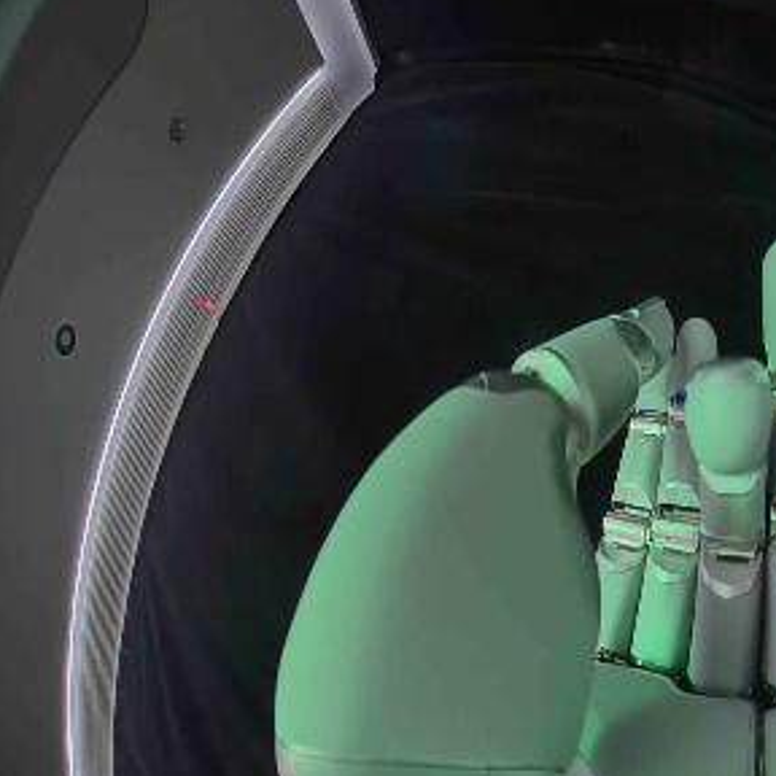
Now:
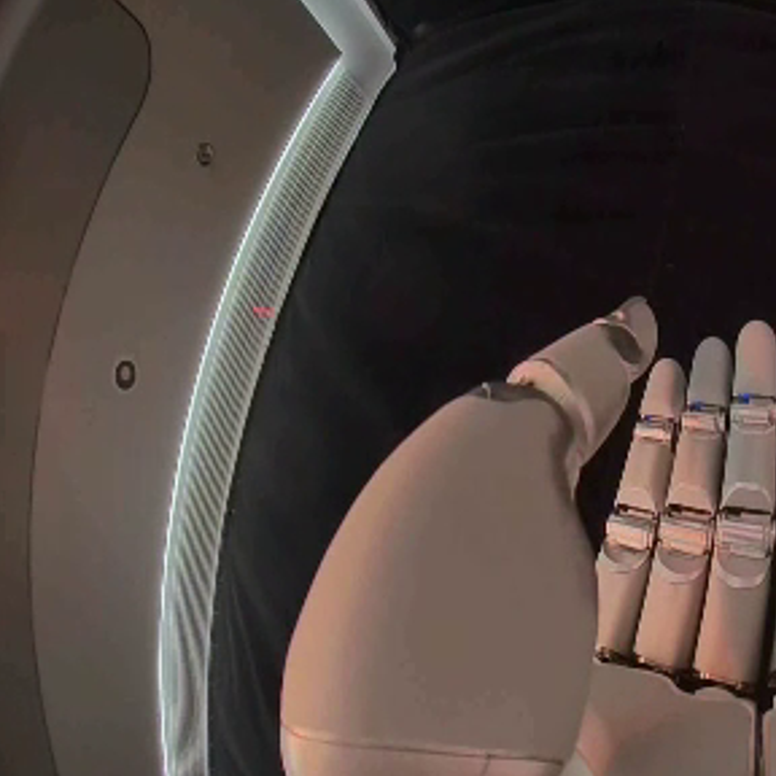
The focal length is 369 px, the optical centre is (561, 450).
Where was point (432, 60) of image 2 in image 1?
[409, 93]
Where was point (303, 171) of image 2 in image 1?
[269, 170]
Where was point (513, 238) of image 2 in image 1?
[466, 277]
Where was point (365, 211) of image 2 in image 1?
[324, 224]
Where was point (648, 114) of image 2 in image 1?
[603, 182]
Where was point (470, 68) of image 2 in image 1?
[444, 107]
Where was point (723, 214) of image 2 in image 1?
[662, 281]
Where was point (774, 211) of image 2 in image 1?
[709, 283]
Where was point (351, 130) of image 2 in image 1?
[321, 141]
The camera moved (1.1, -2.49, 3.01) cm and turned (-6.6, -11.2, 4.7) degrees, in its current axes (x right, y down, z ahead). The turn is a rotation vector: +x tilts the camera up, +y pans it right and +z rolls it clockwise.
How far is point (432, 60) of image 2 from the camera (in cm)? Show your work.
Same point in image 1: (409, 93)
Lens distortion: too large to triangulate
Depth ≈ 102.2 cm
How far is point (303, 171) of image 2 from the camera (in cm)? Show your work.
Same point in image 1: (269, 170)
Lens distortion: too large to triangulate
Depth ≈ 103.5 cm
